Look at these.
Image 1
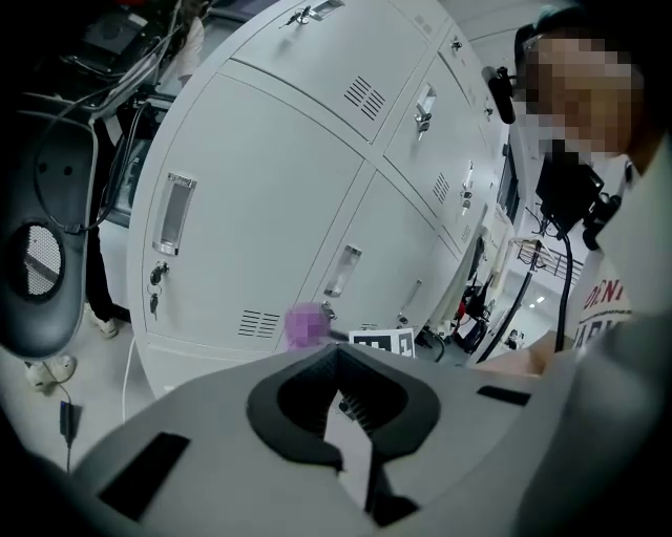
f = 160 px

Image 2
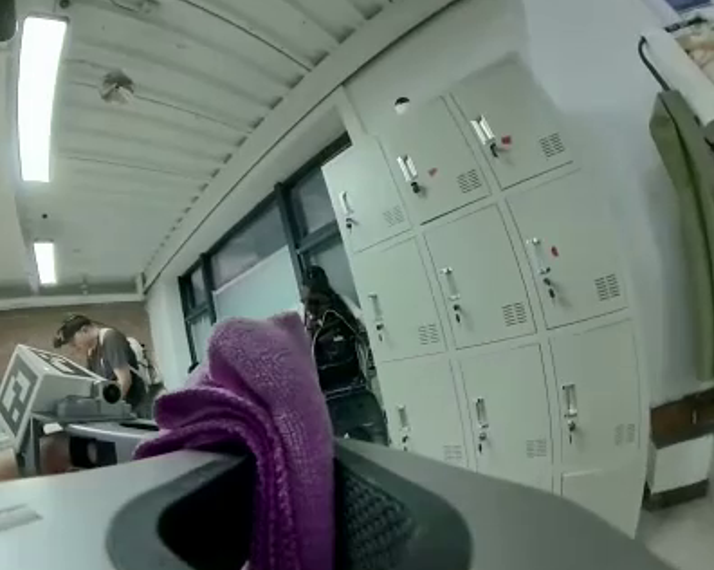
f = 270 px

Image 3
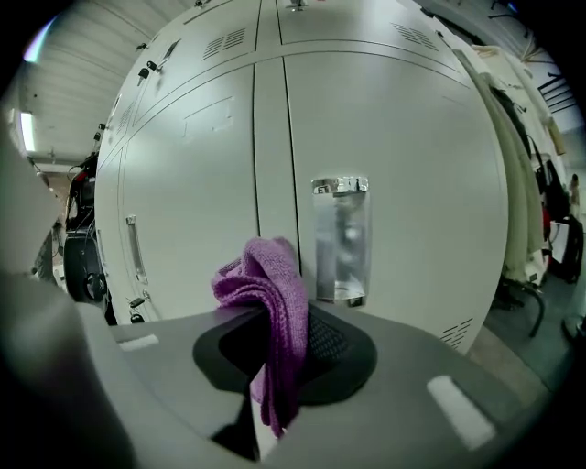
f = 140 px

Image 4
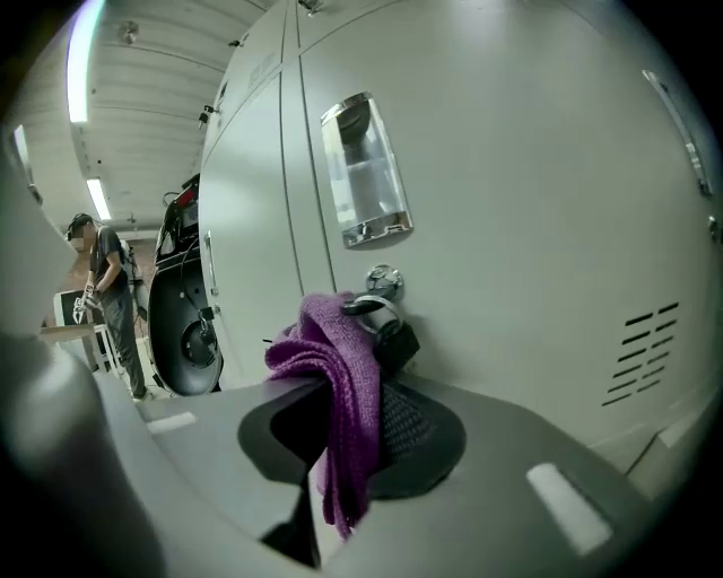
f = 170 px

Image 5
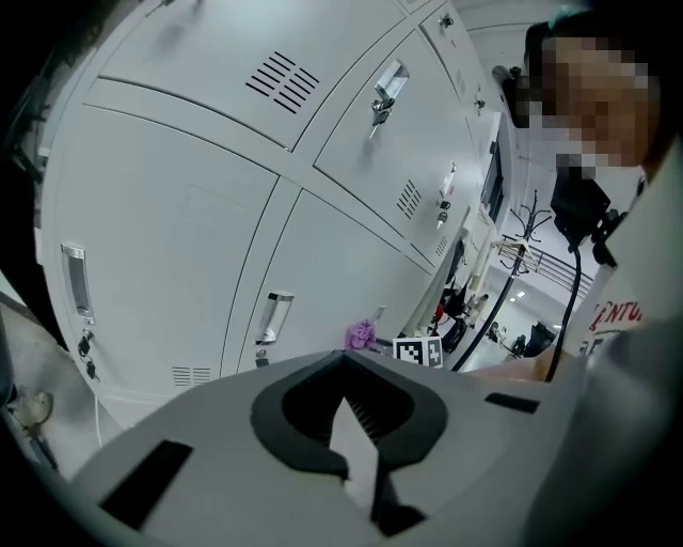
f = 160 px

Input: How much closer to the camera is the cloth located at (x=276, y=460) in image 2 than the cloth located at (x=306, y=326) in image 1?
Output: 19.5 centimeters
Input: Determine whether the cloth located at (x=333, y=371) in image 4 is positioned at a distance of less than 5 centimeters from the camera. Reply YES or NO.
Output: NO
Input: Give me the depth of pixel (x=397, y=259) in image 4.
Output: approximately 9.0 centimeters
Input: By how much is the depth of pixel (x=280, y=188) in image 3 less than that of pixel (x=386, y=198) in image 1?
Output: 18.6 centimeters
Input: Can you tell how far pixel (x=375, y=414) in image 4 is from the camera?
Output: approximately 7.6 centimeters
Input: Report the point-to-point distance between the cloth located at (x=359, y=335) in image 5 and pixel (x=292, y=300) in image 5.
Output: approximately 19.8 centimeters
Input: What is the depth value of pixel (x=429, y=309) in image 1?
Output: approximately 59.6 centimeters
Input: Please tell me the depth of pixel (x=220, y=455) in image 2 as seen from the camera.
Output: approximately 7.2 centimeters
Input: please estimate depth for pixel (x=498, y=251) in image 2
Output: approximately 86.7 centimeters
